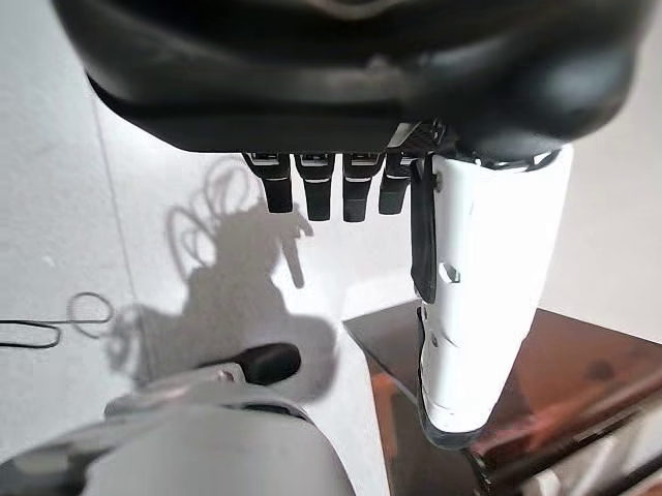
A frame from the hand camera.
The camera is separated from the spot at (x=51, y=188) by 52.4 centimetres.
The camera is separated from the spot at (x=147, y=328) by 53.4 centimetres.
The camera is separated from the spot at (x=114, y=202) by 54.2 centimetres.
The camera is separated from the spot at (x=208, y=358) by 55.1 centimetres.
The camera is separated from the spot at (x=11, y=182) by 51.3 centimetres.
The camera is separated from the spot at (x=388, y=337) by 48.8 centimetres.
